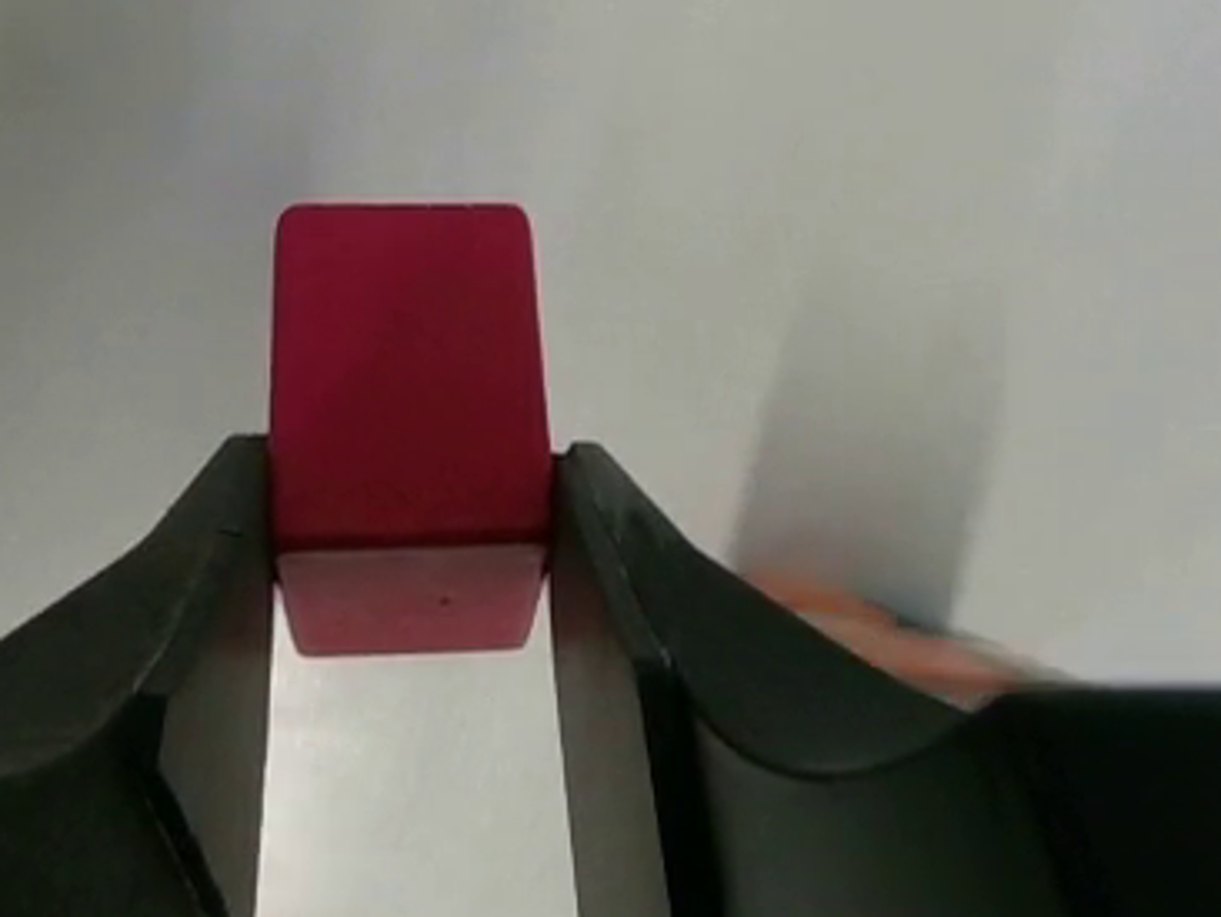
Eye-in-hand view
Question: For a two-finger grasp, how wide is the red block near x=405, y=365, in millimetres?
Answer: 29 mm

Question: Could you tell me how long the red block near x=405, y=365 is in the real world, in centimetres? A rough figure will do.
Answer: 5 cm

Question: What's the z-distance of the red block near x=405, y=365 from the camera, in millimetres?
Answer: 144 mm

